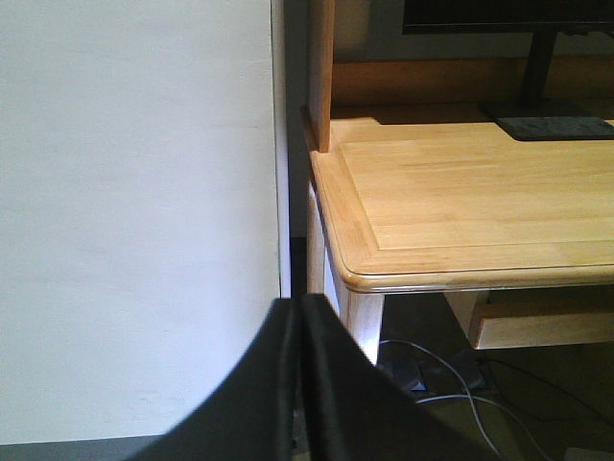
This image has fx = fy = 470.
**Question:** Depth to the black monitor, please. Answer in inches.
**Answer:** 31.5 inches.

